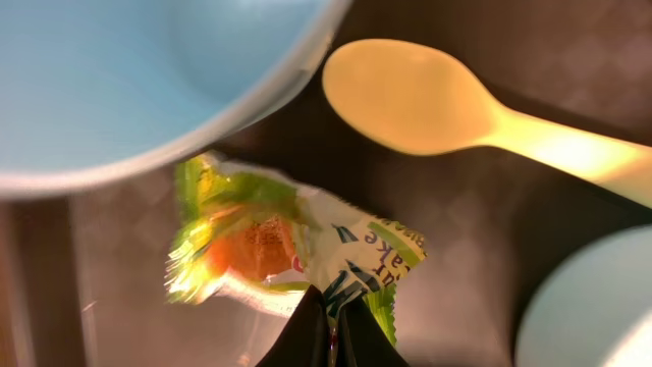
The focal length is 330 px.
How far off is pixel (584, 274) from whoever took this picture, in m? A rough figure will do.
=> Its depth is about 0.10 m.
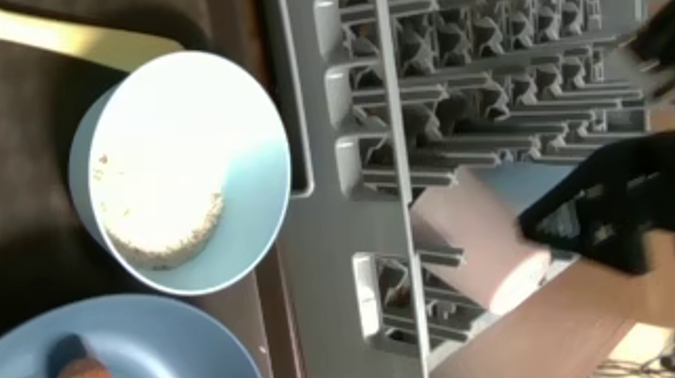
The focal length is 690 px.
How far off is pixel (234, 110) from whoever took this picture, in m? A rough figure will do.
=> Its depth is about 0.37 m.
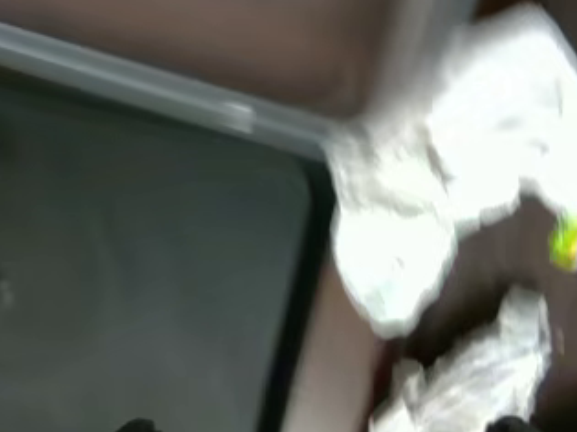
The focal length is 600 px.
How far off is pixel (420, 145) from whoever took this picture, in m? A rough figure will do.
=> Its depth is about 0.21 m.
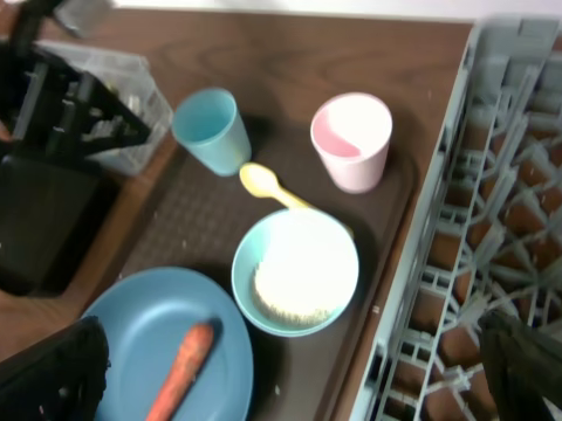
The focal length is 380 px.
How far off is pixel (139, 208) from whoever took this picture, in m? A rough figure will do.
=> Its depth is about 0.49 m.
